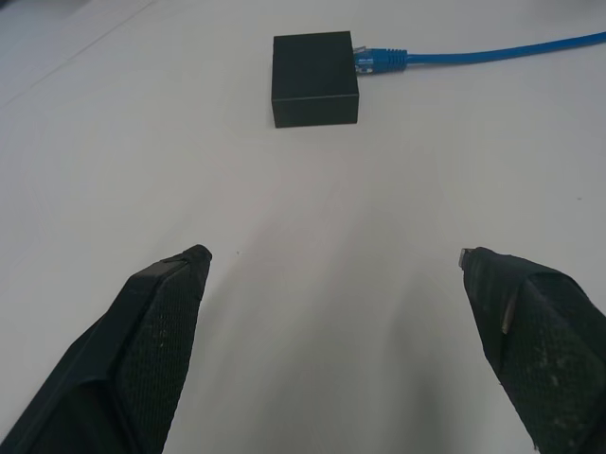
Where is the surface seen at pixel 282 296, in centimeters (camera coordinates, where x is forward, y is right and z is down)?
(15.2, -0.8, 2.8)

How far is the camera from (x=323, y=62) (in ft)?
0.652

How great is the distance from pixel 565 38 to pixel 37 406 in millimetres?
282

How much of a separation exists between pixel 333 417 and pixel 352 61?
170mm

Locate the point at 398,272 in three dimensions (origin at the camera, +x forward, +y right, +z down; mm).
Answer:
(151, 39, 18)

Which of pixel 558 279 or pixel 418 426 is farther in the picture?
pixel 418 426

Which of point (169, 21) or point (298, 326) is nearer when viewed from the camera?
point (298, 326)

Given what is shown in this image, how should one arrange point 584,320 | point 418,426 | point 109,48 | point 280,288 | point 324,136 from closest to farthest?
point 584,320 < point 418,426 < point 280,288 < point 324,136 < point 109,48

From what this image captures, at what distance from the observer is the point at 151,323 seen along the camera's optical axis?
6.6 centimetres

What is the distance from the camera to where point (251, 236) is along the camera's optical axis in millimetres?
167

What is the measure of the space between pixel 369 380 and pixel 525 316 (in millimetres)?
74

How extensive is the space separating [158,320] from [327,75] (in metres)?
0.162

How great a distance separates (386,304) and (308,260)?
37 millimetres

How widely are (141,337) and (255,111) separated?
0.169m

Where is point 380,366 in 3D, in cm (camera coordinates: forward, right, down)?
(13.4, 2.8, 5.0)

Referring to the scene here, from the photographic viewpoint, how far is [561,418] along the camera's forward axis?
62mm

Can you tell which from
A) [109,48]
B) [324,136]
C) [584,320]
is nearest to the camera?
[584,320]

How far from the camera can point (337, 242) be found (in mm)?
162

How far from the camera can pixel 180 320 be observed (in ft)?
0.267

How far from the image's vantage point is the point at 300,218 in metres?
0.170

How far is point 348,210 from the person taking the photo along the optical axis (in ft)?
0.559

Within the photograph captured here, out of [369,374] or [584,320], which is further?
[369,374]

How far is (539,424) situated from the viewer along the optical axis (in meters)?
0.068
